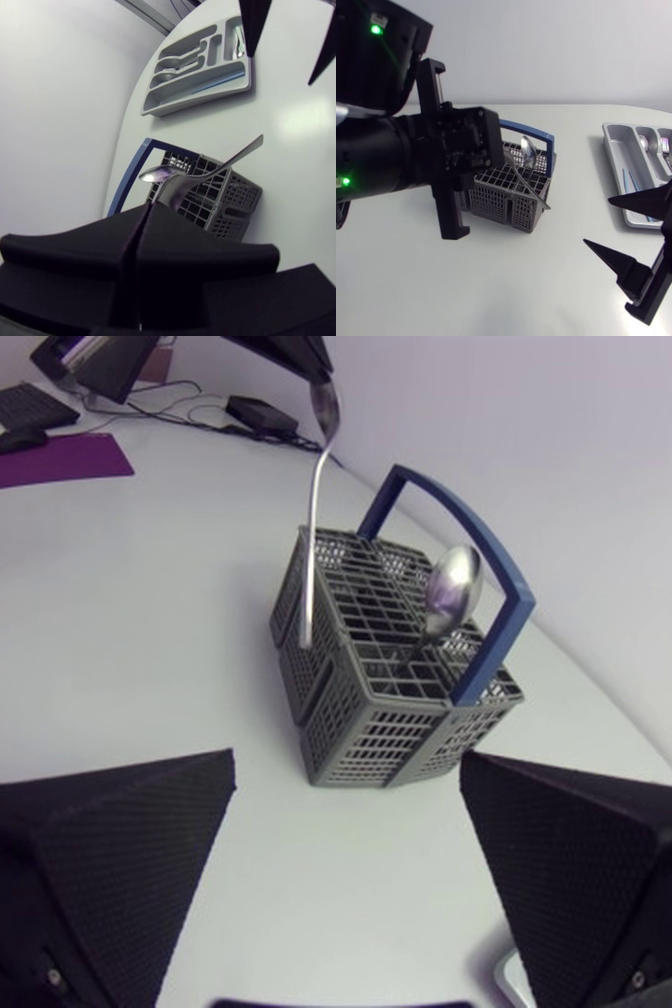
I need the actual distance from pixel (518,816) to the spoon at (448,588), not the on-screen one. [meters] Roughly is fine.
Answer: 0.20 m
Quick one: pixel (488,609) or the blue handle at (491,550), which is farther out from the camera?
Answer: pixel (488,609)
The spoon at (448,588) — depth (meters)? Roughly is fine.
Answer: 0.25 m
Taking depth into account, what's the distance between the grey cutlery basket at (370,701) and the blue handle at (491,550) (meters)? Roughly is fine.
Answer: 0.12 m
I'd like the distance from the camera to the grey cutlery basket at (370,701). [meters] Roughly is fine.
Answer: 0.26 m
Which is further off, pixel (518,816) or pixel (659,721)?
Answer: pixel (659,721)
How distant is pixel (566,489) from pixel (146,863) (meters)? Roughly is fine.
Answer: 0.81 m
